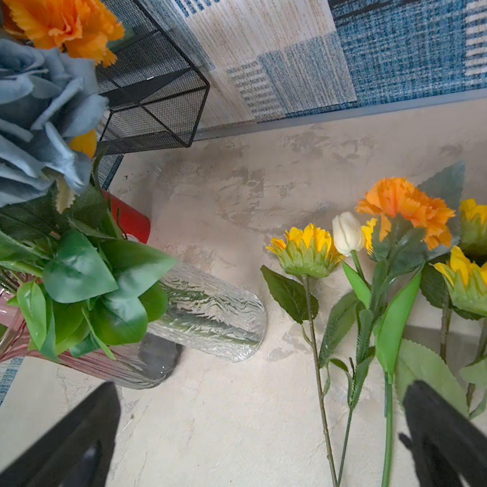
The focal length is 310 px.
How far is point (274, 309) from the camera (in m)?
0.39
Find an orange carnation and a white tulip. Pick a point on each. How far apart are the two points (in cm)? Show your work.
Orange carnation: pixel (57, 16), depth: about 18.1 cm
White tulip: pixel (349, 241), depth: about 32.6 cm
Difference in the image plane: about 25.2 cm
Depth difference = 32.6 - 18.1 = 14.5 cm
Straight-line distance = sqrt(difference in the image plane^2 + depth difference^2) = sqrt(25.2^2 + 14.5^2) = 29.1 cm
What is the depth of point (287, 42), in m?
0.44
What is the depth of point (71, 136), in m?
0.16
